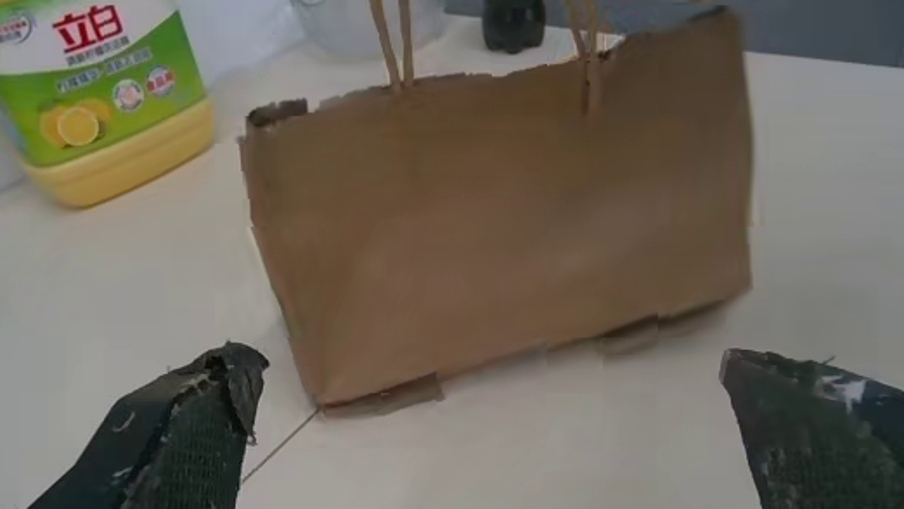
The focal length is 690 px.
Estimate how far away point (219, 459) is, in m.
0.086
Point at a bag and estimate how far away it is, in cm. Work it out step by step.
Location: (449, 224)
Edges: (247, 177), (741, 47)
Size in pixels = sqrt((741 - 247)^2 + (177 - 47)^2) = 511 px
Actual size: about 19.8 cm
Distance from the camera = focal length * actual size / size in pixels = 690 * 19.8 / 511 = 26.7 cm
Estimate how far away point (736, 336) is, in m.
0.336
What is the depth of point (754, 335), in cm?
33.5
